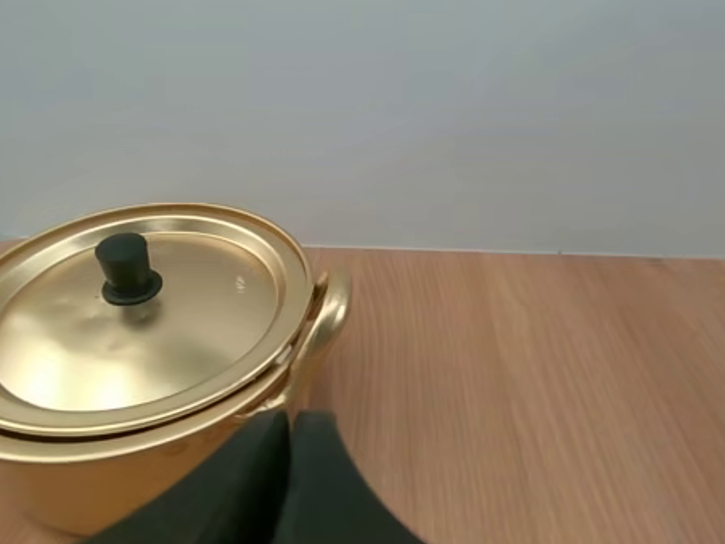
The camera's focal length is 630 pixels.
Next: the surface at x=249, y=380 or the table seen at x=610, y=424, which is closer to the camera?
the surface at x=249, y=380
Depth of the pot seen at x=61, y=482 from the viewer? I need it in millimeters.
231mm
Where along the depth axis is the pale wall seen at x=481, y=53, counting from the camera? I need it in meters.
0.419m
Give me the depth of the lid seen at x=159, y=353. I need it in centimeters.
25.2cm
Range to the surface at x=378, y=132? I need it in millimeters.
450mm
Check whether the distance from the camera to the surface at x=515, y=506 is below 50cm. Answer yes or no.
yes
